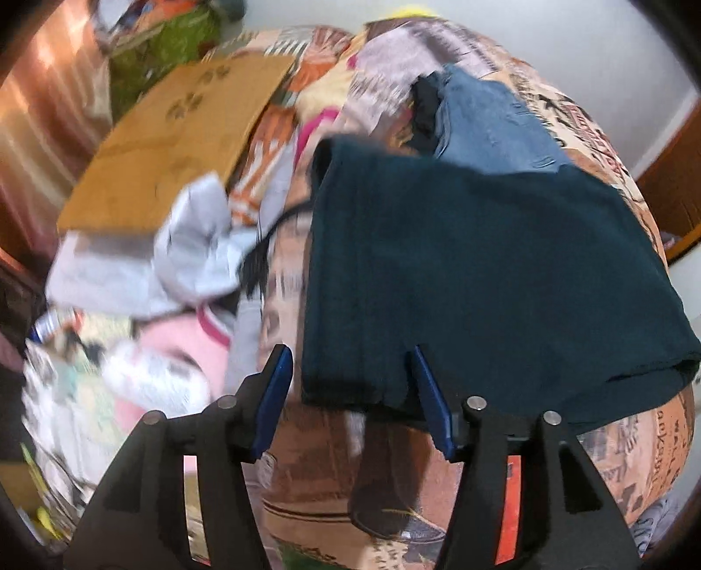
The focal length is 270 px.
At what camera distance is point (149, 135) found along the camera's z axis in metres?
0.30

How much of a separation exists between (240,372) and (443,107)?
409 millimetres

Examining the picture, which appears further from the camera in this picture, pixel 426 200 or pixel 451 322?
pixel 426 200

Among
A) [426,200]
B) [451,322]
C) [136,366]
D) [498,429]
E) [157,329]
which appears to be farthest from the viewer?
[157,329]

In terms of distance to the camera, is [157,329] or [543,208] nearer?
[543,208]

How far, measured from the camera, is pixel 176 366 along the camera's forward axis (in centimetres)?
23.7

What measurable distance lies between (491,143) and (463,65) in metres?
0.32

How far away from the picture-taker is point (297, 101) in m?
0.36

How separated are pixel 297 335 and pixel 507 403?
4.95 inches

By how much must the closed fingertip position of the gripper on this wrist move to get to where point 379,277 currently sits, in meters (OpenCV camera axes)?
(0.015, -0.038, 0.007)

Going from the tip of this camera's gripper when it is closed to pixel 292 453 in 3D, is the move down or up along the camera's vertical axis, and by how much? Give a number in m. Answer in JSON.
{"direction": "down", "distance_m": 0.062}

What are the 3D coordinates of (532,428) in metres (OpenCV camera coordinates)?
(0.056, 0.045, 0.060)

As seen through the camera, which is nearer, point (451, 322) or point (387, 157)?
point (451, 322)

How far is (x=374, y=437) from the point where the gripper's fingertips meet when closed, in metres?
0.06

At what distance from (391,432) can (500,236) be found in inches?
5.63

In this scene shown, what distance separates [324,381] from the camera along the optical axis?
10.8cm

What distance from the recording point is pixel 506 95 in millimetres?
348

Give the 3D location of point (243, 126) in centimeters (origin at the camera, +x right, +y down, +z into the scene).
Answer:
(-15.8, -23.1, 32.2)

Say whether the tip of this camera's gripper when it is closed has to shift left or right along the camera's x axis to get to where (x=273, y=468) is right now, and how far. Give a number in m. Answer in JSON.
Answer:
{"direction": "left", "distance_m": 0.045}

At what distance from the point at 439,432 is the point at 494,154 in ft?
1.05

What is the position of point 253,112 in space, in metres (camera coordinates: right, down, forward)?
(-0.153, -0.268, 0.338)

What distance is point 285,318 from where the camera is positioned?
6.46 inches

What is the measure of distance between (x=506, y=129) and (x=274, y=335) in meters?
0.40

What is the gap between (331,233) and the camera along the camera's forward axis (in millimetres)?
143

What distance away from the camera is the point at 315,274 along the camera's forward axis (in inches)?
5.25

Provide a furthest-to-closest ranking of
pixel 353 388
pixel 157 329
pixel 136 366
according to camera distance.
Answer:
pixel 157 329 > pixel 136 366 > pixel 353 388

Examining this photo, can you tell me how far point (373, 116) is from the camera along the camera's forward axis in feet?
0.94
